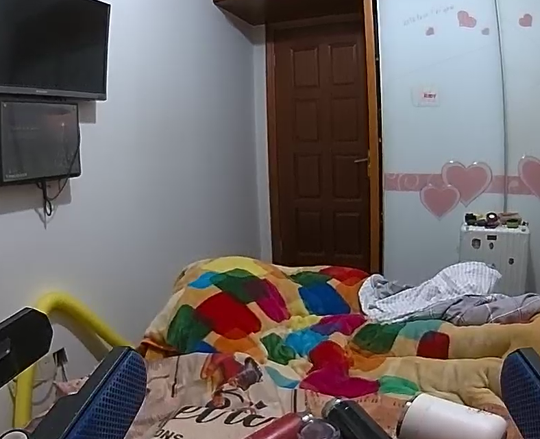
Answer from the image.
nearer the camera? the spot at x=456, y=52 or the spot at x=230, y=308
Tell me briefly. The spot at x=230, y=308 is the nearer one.
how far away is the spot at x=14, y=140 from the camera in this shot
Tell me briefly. Around 1.26 m.
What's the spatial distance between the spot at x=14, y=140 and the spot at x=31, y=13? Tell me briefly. About 0.48 m.
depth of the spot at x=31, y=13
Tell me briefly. Close to 1.24 m.
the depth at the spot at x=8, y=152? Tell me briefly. It's 1.24 m away.
